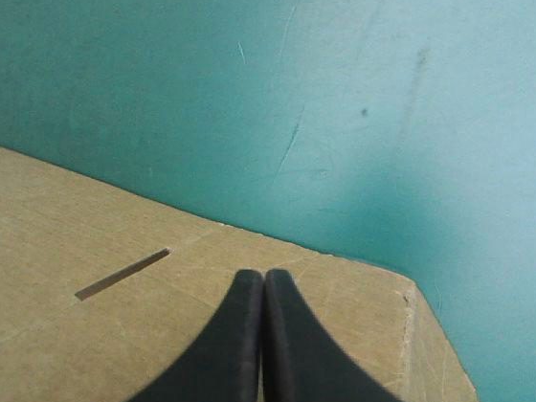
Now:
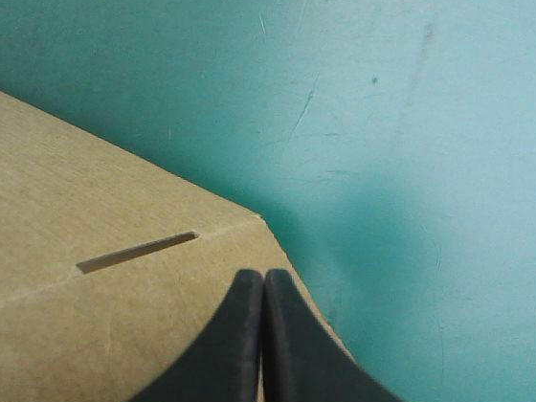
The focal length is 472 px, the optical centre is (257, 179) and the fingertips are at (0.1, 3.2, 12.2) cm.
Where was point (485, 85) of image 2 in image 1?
[486, 115]
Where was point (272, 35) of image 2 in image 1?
[253, 65]
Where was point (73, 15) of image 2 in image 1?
[45, 49]
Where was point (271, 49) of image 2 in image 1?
[252, 79]
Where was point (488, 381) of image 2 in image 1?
out of view
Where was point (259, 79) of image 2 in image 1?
[241, 113]
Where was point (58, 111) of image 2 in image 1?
[33, 150]
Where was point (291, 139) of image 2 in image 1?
[277, 176]
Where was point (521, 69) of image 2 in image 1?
[525, 97]
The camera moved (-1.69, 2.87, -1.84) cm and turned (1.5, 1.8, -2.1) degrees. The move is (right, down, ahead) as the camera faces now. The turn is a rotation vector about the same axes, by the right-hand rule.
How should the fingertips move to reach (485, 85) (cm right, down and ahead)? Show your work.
In image 1: (486, 115)
Lens distortion: small
Corrected for the turn = (486, 115) rotated by (-1.5, -1.8, 2.1) degrees = (469, 136)
Shift in y = 136 − 85 = 51 px
Pixels from centre = 136 − 179 = -43 px
Depth = (focal length × move down − pixels from centre × move ahead) / shift = (472 × 2.87 − (-43) × (-1.84)) / 51 = (1354.64 − 79.12) / 51 = 1275.52 / 51 = 25.0 cm
Right of the camera = (x − centre x) × depth / focal length = (485 − 257) × 25.0 / 472 = 12.1 cm
Down from the camera = (y − centre y) × depth / focal length = (85 − 179) × 25.0 / 472 = -5.0 cm
From the fingertips = (right, down, depth) − fingertips = (12.1, -5.0, 25.0) − (0.1, 3.2, 12.2) = (12.0, -8.2, 12.8) cm
If I closed now, would that point be between the fingertips? no
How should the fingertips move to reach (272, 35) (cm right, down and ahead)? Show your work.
In image 1: (253, 65)
Lens distortion: small
Corrected for the turn = (253, 65) rotated by (-1.5, -1.8, 2.1) degrees = (242, 78)
Shift in y = 78 − 35 = 43 px
Pixels from centre = 78 − 179 = -101 px
Depth = (focal length × move down − pixels from centre × move ahead) / shift = (472 × 2.87 − (-101) × (-1.84)) / 43 = (1354.64 − 185.84) / 43 = 1168.8 / 43 = 27.2 cm
Right of the camera = (x − centre x) × depth / focal length = (272 − 257) × 27.2 / 472 = 0.9 cm
Down from the camera = (y − centre y) × depth / focal length = (35 − 179) × 27.2 / 472 = -8.3 cm
From the fingertips = (right, down, depth) − fingertips = (0.9, -8.3, 27.2) − (0.1, 3.2, 12.2) = (0.8, -11.5, 15.0) cm
If I closed now, would that point be between the fingertips? no
